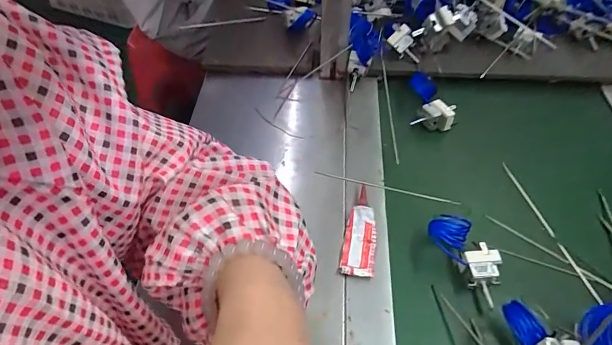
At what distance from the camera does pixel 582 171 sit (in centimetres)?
80.4

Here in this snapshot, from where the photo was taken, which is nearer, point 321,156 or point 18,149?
point 18,149

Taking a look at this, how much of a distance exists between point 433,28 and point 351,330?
0.428 m

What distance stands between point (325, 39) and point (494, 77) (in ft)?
0.875

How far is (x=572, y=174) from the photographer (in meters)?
0.815

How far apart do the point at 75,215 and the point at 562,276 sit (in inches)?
17.08

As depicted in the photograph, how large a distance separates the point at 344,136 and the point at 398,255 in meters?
0.176

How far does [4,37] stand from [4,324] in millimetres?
129

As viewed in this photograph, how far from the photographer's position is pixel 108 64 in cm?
23.6

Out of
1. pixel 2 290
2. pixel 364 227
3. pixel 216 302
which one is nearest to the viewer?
pixel 2 290

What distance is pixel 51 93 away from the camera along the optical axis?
19.8 cm

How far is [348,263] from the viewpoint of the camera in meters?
0.430

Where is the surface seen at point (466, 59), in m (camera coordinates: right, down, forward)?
(0.253, -0.178, 0.629)

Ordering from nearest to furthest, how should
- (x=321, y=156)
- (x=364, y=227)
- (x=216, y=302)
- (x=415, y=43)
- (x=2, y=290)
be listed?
1. (x=2, y=290)
2. (x=216, y=302)
3. (x=364, y=227)
4. (x=321, y=156)
5. (x=415, y=43)

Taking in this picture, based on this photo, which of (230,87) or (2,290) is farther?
(230,87)

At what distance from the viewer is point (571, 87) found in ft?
2.082

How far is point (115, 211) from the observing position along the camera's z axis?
0.776ft

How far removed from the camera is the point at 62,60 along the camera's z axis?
8.71 inches

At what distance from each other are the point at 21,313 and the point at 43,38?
140 mm

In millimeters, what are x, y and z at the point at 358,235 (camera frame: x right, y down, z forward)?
(59, 71, 448)

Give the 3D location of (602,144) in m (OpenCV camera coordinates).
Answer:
(0.550, -0.052, 0.743)

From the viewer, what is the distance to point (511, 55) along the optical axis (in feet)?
2.024

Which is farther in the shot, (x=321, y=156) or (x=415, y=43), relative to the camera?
(x=415, y=43)
